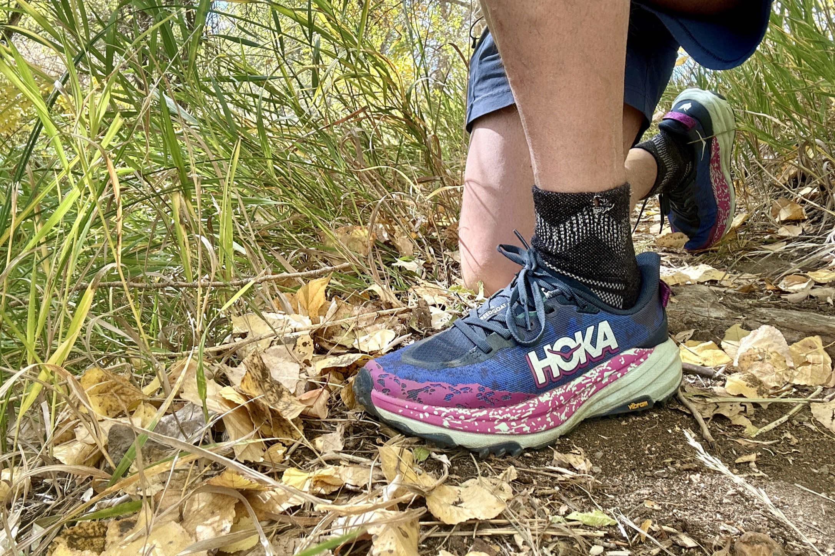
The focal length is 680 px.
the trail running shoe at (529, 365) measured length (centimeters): 28.6
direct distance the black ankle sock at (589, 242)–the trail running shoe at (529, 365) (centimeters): 12.5
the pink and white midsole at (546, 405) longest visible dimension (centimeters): 26.7
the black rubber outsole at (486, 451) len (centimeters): 26.3
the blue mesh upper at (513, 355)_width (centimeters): 9.9
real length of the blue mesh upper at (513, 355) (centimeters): 26.5
